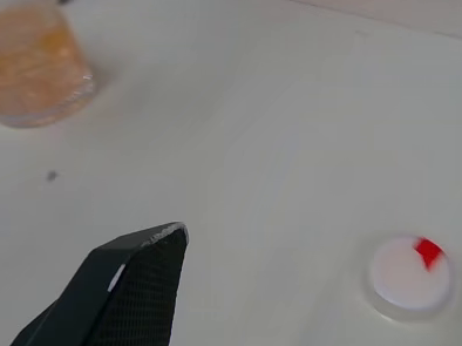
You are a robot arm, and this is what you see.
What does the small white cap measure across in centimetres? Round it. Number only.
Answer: 3
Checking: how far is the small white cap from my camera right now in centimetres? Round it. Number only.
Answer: 19
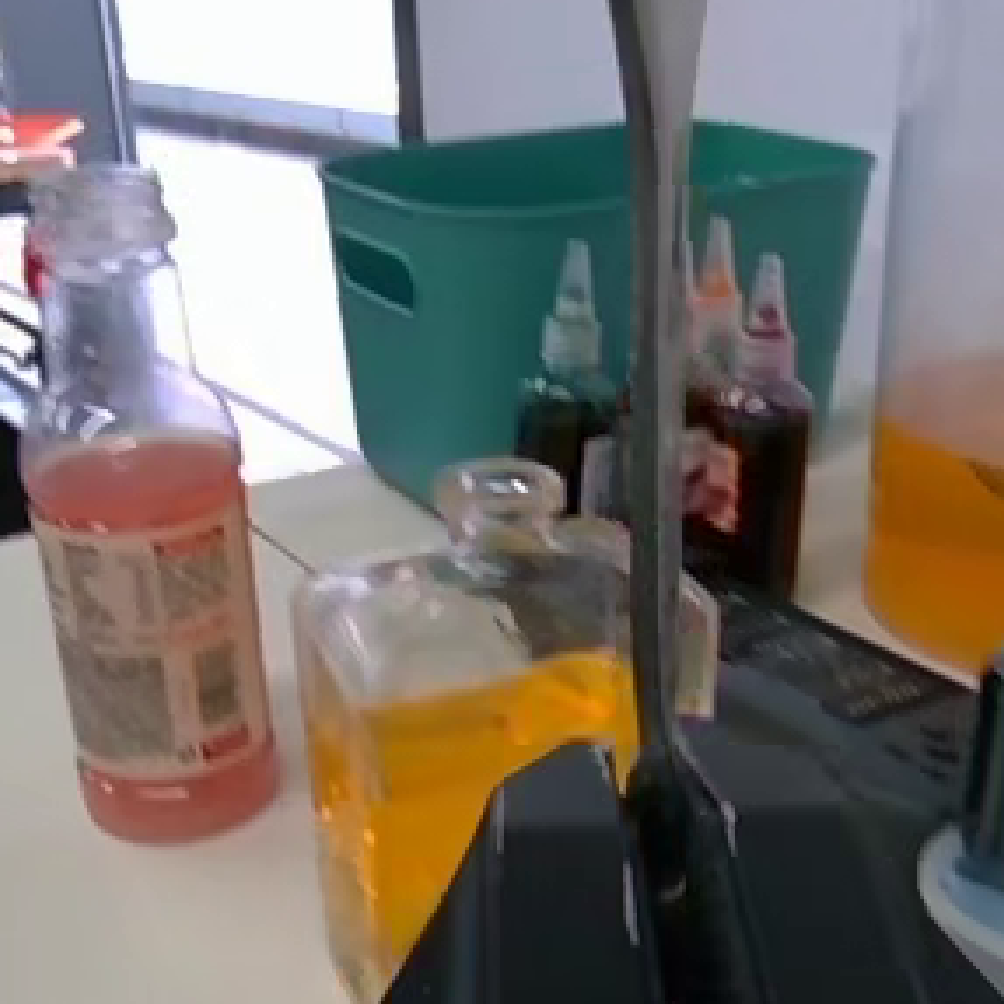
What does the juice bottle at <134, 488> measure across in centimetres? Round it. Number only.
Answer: 6
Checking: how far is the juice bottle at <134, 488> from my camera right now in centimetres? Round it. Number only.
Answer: 37
